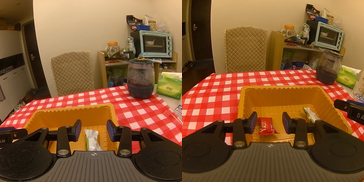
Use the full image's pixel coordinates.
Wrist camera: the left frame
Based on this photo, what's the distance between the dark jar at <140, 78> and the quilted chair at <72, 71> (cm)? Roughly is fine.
82 cm.
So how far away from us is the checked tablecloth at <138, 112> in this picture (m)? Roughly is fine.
0.35 m.
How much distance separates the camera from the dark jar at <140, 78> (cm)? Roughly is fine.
38 cm.
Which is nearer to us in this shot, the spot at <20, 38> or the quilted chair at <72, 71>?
The quilted chair at <72, 71>.
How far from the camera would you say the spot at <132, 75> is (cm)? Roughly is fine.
40 cm.
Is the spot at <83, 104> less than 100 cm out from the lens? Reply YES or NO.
YES.
